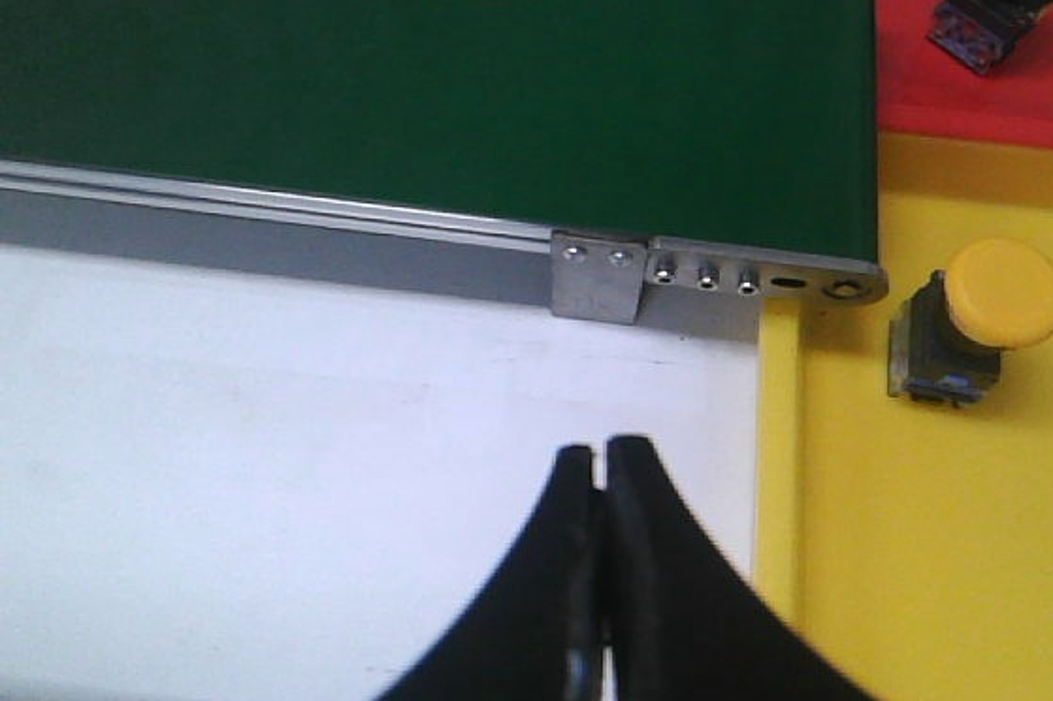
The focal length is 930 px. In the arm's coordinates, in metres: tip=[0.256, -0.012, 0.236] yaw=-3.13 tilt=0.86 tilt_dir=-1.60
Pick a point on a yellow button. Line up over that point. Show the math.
Yellow button: at (1006, 296)
Going straight down, the gripper lands at: (588, 675)
Gap right in the image: about 0.133 m
Gap up in the image: about 0.103 m
Image right, in the arm's axes = (cos(yaw), sin(yaw)) = (cos(-3.13), sin(-3.13)) = (-1.000, -0.012)
Image up, in the arm's axes = (-sin(yaw), cos(yaw)) = (0.012, -1.000)
Move = gap right * image right + gap up * image up = 0.133 * (-1.000, -0.012) + 0.103 * (0.012, -1.000) = (-0.132, -0.105) m
Target = tip + move = (0.256, -0.012) + (-0.132, -0.105) = (0.124, -0.117) m
Length of the move = sqrt((-0.132)^2 + (-0.105)^2) = 0.169 m
Lined up to begin with (within 0.02 m)? 0.169 >= 0.02, so no
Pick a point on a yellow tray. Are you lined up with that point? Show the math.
Yellow tray: at (993, 560)
Going straight down, the gripper lands at: (588, 675)
Gap right in the image: about 0.144 m
Gap up in the image: about 0.036 m
Image right, in the arm's axes = (cos(yaw), sin(yaw)) = (cos(-3.13), sin(-3.13)) = (-1.000, -0.012)
Image up, in the arm's axes = (-sin(yaw), cos(yaw)) = (0.012, -1.000)
Move = gap right * image right + gap up * image up = 0.144 * (-1.000, -0.012) + 0.036 * (0.012, -1.000) = (-0.144, -0.038) m
Target = tip + move = (0.256, -0.012) + (-0.144, -0.038) = (0.112, -0.050) m
Length of the move = sqrt((-0.144)^2 + (-0.038)^2) = 0.149 m
Lined up (within 0.02 m)? 0.149 >= 0.02, so no
